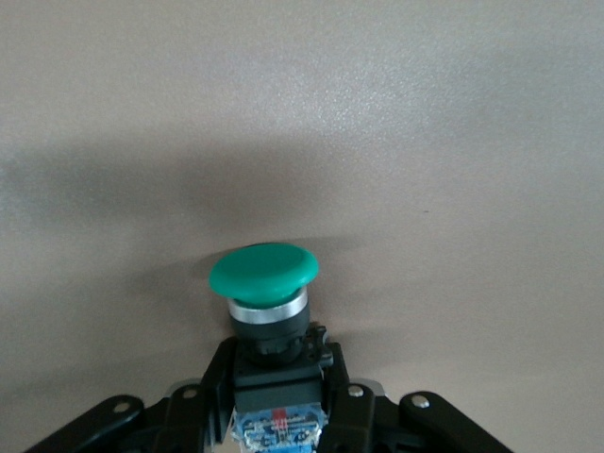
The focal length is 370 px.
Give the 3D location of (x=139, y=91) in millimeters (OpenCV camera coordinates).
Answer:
(-59, -49, 130)

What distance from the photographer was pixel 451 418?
3.94 inches

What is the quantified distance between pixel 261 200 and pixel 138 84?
6.0cm

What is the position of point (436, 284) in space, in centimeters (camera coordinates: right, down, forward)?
(5.7, 2.5, 15.8)

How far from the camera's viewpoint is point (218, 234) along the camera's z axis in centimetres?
14.4

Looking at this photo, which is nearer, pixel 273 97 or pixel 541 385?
pixel 273 97

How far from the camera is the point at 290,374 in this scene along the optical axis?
13.3cm

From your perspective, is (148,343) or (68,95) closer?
(68,95)

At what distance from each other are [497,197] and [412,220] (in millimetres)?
37

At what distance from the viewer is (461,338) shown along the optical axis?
0.166 metres

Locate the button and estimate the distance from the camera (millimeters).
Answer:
(263, 282), 125 millimeters

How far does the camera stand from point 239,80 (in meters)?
0.132

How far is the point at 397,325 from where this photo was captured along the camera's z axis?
0.161m

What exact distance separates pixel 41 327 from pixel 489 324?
0.192m

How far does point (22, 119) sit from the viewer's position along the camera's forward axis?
128mm

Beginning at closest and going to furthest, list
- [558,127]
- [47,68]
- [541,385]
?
[47,68] → [558,127] → [541,385]

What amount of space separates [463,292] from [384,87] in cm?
9.4

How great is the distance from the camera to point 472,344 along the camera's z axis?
16.7 centimetres
